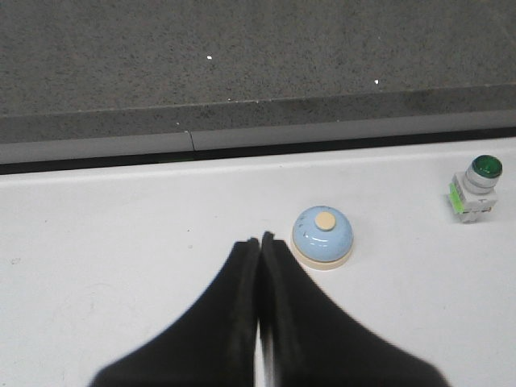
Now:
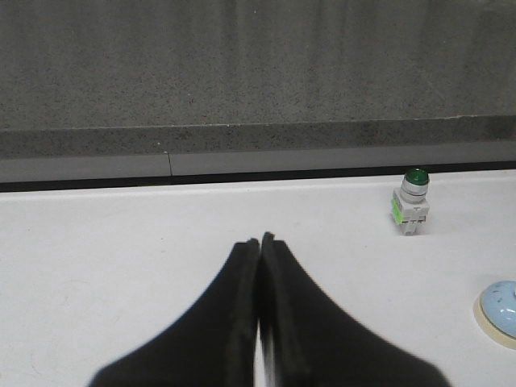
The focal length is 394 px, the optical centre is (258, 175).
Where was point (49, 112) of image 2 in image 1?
[51, 89]
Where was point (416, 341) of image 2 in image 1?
[474, 361]
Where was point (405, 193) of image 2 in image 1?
[470, 183]
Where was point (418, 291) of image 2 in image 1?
[478, 298]
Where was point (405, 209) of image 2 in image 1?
[467, 201]
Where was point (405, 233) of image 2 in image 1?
[464, 221]
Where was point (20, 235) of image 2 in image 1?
[38, 228]
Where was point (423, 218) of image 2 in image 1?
[488, 209]
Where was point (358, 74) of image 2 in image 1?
[413, 18]
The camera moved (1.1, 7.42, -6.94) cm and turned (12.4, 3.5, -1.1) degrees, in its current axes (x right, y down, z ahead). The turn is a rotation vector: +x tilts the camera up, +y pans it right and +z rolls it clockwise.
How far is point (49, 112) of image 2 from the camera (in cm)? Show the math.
Match in image 1: (51, 89)
Lens distortion: small
Without the rotation = (51, 89) rotated by (-12.4, -3.5, 1.1) degrees = (26, 170)
Parallax in y = 170 - 112 = 58 px
Pixels from centre = 170 - 175 = -5 px
Depth = (focal length * move down - pixels from centre * move ahead) / parallax = (394 * 7.42 - (-5) * (-6.94)) / 58 = (2923.48 - 34.7) / 58 = 2888.78 / 58 = 49.8 cm
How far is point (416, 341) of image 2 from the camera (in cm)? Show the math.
Match in image 1: (474, 361)
Lens distortion: small
Without the rotation = (474, 361) rotated by (-12.4, -3.5, 1.1) degrees = (466, 475)
Parallax in y = 475 - 341 = 134 px
Pixels from centre = 475 - 175 = 300 px
Depth = (focal length * move down - pixels from centre * move ahead) / parallax = (394 * 7.42 - 300 * (-6.94)) / 134 = (2923.48 - (-2082)) / 134 = 5005.48 / 134 = 37.4 cm
